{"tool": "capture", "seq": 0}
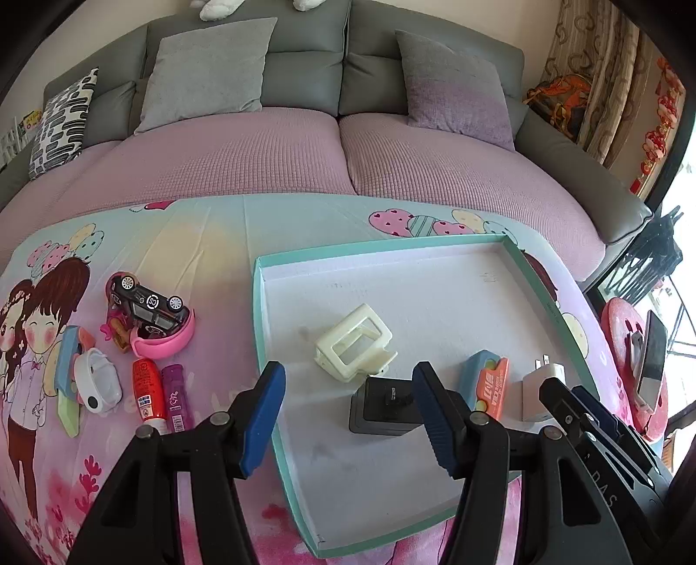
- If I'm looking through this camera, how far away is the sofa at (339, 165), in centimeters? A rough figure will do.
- 45 cm.
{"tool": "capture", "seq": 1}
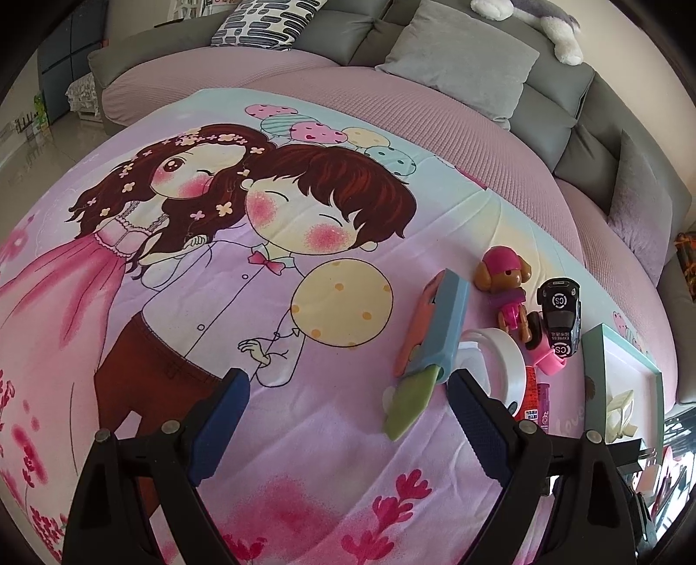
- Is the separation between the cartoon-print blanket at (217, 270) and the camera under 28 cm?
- Yes.
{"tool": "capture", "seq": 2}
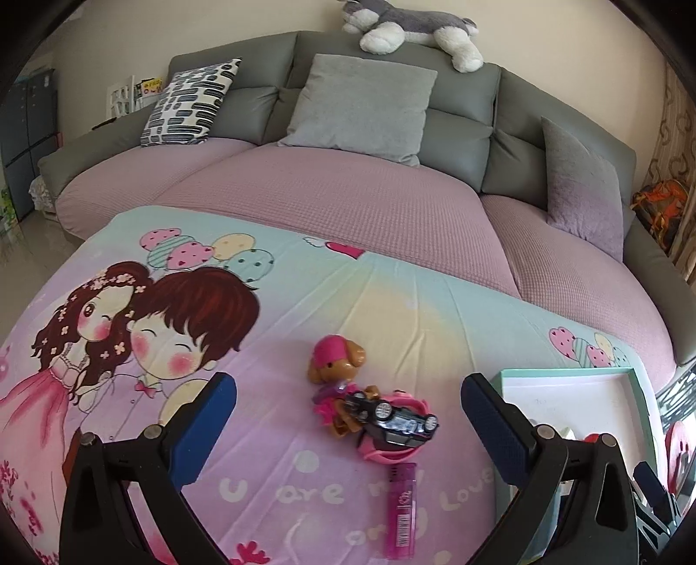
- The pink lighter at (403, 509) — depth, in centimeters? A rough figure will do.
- 14 cm.
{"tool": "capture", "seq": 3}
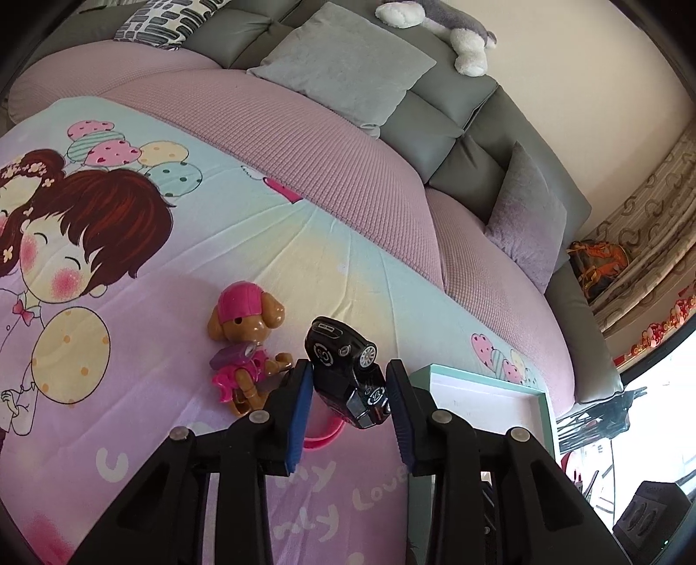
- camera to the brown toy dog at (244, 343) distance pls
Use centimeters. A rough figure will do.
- 14 cm.
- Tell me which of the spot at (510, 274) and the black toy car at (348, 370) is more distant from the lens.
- The spot at (510, 274).
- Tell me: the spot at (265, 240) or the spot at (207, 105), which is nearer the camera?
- The spot at (265, 240).
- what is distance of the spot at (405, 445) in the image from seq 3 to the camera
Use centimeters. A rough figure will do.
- 8 cm.
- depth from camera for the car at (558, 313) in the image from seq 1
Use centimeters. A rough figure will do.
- 14 cm.
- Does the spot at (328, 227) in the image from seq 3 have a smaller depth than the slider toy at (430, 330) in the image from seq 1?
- No.
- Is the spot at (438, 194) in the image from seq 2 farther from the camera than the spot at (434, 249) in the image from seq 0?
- Yes.
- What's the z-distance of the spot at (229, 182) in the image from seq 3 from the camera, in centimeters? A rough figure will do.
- 23 cm.
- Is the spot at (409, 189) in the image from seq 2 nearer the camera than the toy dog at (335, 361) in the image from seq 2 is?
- No.
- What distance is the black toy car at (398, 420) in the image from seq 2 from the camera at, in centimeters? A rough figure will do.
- 15 cm.
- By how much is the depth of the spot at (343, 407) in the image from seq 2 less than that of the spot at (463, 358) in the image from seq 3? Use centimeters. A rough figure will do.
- 12 cm.
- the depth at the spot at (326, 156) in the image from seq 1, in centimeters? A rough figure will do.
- 23 cm.
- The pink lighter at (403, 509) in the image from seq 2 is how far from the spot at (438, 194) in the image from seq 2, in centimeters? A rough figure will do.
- 58 cm.
